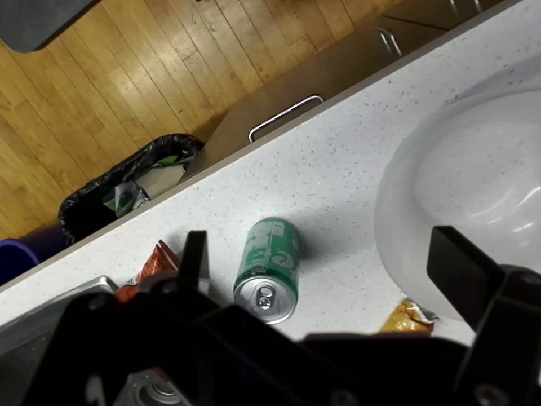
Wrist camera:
- distance from the green can located at (269,256) to the black-lined bin located at (124,170)? Measure in metres. Tell me briefly.
- Roughly 0.742 m in a straight line.
- Give the depth of the black-lined bin located at (124,170) relative to the camera. Measure in metres. Tell me briefly.
- 1.011 m.
- Give me the range from the camera to the white bench located at (328,163). Measure in metres. Tell me briefly.
- 0.398 m.
- Which would the camera see as farther away: the small yellow pkt located at (404,320) or the spot at (199,320)? Tell me briefly.
- The small yellow pkt located at (404,320) sits farther back.
